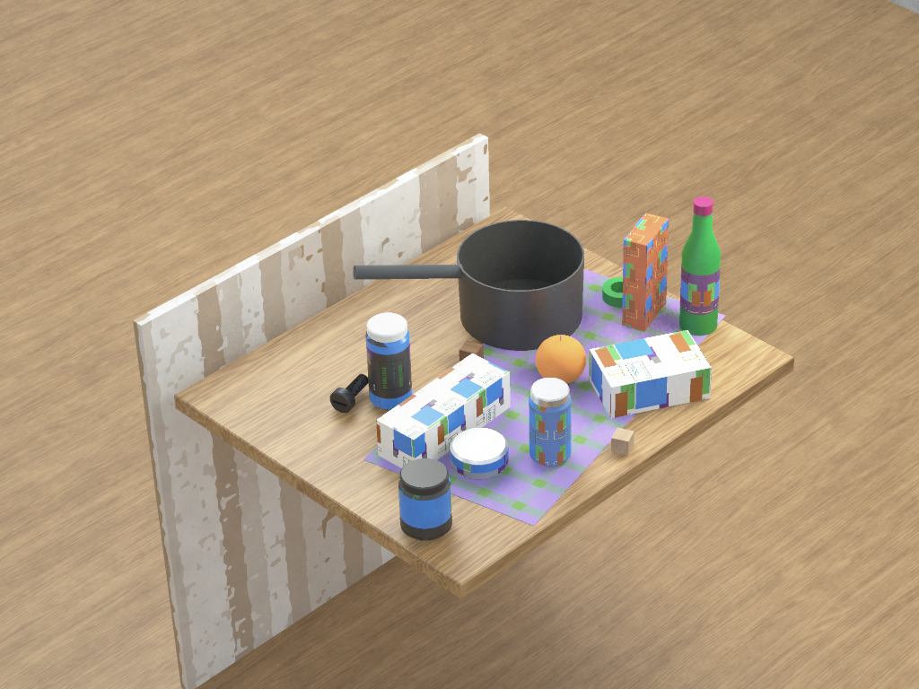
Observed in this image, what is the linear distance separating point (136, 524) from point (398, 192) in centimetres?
92.4

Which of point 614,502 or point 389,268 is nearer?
point 389,268

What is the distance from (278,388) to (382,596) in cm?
72.0

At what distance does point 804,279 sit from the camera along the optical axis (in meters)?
5.023

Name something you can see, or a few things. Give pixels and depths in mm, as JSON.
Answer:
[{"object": "jar", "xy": [549, 422], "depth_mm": 3443}]

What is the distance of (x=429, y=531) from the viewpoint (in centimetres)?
335.7

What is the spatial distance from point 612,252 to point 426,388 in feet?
5.382

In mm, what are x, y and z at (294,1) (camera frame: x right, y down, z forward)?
(-418, -872, 6073)

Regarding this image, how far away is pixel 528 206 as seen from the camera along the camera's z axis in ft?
17.308

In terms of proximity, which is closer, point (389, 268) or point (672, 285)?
point (389, 268)

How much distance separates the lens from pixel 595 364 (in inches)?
142.21

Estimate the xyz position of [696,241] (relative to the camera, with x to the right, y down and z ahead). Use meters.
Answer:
(0.363, -0.157, 3.661)

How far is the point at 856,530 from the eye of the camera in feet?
14.349

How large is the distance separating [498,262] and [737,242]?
4.576ft

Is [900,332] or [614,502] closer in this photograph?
[614,502]

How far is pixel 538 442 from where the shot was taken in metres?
3.474

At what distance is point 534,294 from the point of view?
144.33 inches

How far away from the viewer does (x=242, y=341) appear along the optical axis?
3803mm
